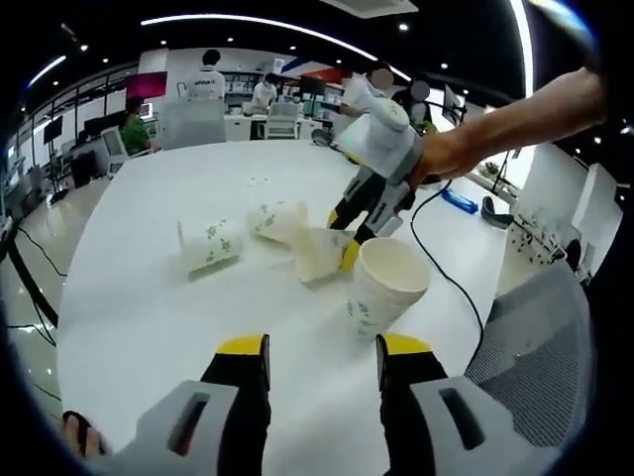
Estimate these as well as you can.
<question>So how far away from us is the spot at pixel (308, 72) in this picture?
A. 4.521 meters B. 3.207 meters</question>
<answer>A</answer>
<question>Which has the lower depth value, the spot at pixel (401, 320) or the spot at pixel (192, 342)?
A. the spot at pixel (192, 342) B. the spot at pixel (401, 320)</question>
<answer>A</answer>
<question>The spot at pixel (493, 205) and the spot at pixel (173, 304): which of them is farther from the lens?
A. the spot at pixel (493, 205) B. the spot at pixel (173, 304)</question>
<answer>A</answer>
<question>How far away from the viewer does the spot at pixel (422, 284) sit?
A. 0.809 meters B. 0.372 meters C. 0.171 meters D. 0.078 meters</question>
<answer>C</answer>
